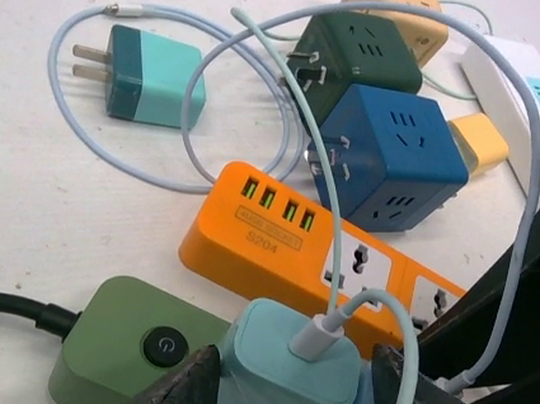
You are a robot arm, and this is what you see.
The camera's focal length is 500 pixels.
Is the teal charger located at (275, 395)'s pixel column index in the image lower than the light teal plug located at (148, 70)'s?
no
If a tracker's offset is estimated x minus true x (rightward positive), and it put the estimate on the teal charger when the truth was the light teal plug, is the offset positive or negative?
positive
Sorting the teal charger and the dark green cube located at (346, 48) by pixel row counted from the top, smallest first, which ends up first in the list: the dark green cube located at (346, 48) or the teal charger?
the dark green cube
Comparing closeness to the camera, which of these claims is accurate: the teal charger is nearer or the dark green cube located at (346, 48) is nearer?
the teal charger is nearer
